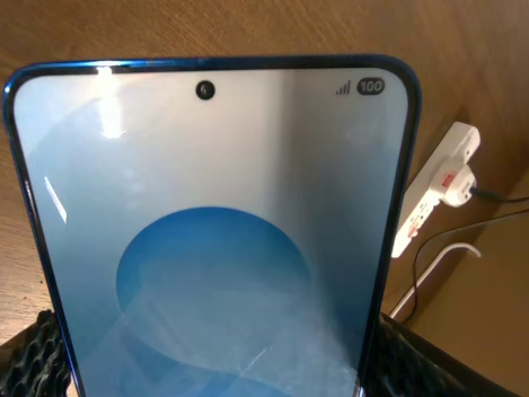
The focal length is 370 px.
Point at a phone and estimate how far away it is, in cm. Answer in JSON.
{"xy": [212, 168], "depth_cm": 7.3}
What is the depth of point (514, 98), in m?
0.57
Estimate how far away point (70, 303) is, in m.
0.09
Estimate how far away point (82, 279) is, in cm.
8.3
